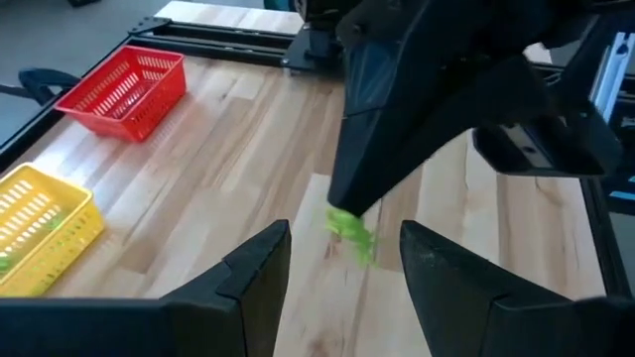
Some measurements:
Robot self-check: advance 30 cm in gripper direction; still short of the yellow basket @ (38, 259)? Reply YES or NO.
NO

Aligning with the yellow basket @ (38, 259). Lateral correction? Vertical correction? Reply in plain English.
27.8 cm to the left and 11.8 cm down should do it.

